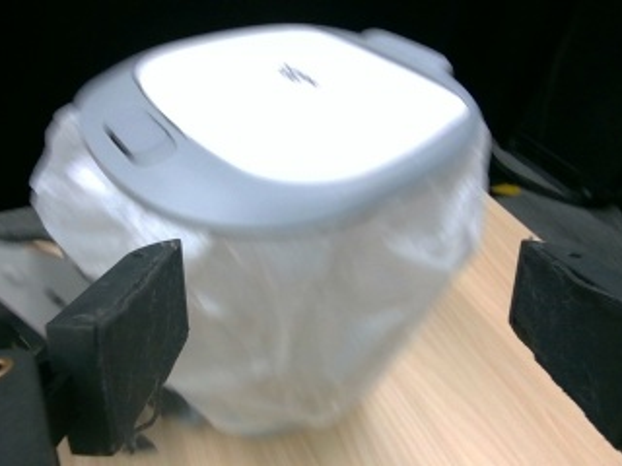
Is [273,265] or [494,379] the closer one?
[273,265]

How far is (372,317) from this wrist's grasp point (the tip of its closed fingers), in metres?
0.119

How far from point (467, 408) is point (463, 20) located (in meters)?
1.404

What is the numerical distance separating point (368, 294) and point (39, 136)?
45.93 inches

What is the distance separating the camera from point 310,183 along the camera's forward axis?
184mm

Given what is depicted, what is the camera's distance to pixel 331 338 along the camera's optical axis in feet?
0.709

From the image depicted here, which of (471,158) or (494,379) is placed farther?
(494,379)

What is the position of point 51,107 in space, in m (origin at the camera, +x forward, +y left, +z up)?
(1.039, 0.642, 0.311)

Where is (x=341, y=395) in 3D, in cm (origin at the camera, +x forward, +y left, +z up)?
(27.4, -2.0, -10.6)

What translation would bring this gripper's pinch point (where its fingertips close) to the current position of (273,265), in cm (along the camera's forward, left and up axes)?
(6.6, 2.5, -0.7)

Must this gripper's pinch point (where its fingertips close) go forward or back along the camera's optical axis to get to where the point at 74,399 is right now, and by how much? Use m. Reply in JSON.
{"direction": "back", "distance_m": 0.046}

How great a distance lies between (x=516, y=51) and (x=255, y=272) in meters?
1.649

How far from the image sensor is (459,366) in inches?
15.74

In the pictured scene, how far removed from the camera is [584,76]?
1.414 m

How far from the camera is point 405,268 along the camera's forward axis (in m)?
0.216

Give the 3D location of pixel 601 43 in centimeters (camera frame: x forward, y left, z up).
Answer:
(133.0, -92.3, 60.2)

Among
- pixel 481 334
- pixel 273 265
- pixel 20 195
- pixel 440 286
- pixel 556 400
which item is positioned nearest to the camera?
pixel 273 265

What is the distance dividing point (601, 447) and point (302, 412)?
0.905ft

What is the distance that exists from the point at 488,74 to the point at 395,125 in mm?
1573

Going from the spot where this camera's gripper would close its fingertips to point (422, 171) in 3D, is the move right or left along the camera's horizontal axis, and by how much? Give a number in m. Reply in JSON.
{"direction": "right", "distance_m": 0.046}

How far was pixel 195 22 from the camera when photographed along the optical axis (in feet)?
3.339

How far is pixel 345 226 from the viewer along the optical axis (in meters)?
0.183

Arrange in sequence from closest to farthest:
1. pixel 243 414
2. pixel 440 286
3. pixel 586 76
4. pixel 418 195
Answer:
pixel 418 195 → pixel 440 286 → pixel 243 414 → pixel 586 76

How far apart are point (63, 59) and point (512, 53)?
141.5cm

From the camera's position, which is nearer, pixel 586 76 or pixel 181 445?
pixel 181 445

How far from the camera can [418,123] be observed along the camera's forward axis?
0.749 feet

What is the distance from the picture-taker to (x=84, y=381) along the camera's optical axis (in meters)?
0.065
